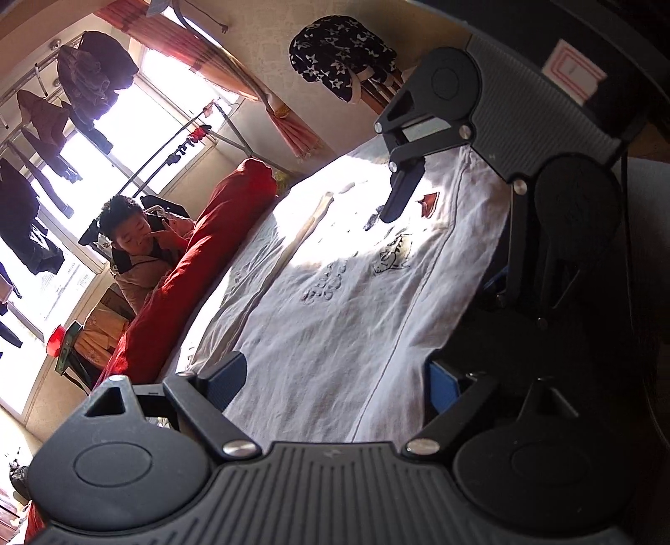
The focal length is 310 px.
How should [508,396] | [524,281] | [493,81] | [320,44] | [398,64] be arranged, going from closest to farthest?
1. [508,396]
2. [493,81]
3. [524,281]
4. [320,44]
5. [398,64]

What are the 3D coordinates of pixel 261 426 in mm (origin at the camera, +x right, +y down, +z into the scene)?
(-60, 122, 242)

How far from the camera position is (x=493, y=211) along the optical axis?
0.211 m

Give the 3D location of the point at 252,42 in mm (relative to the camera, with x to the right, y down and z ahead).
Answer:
(-480, -1456, 1437)

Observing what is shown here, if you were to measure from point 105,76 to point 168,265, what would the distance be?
1389 mm

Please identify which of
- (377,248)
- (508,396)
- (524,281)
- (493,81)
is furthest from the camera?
(377,248)

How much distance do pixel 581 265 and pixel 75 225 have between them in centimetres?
290.7

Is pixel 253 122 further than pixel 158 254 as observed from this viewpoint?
Yes

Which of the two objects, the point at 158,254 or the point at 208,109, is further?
the point at 208,109

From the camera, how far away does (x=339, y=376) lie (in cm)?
22.1

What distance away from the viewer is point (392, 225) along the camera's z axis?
0.308 meters

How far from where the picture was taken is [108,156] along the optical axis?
204.9cm

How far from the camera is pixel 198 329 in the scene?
0.635 metres

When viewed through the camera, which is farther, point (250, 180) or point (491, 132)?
point (250, 180)

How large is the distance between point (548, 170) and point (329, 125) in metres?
1.937

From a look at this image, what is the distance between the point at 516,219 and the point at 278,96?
206.7 centimetres

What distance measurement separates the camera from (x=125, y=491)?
0.039 meters

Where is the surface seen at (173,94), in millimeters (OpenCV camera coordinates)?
(-1555, -1854, 2366)

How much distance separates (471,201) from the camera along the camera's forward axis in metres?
0.239

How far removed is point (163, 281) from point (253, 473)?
0.963 meters

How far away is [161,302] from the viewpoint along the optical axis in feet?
2.543

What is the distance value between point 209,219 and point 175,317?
34.1 cm

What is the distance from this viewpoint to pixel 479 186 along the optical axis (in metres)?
0.243
